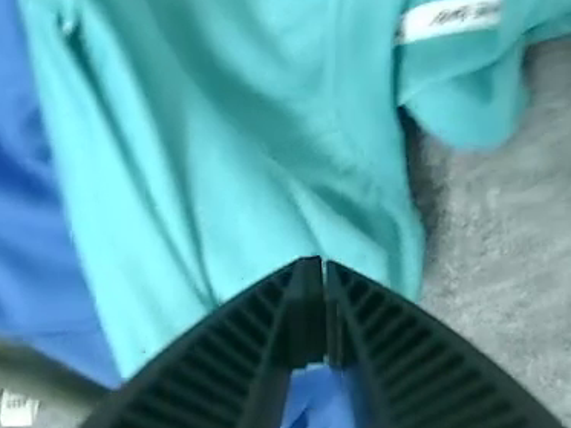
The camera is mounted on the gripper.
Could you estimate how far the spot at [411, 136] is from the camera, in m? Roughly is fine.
around 0.23 meters
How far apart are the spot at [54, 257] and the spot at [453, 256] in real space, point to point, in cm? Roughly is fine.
around 12 centimeters
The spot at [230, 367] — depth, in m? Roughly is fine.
around 0.10 meters
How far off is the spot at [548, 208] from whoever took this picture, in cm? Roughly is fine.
around 22 centimeters
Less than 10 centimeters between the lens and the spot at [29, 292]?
no
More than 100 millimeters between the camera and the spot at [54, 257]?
yes
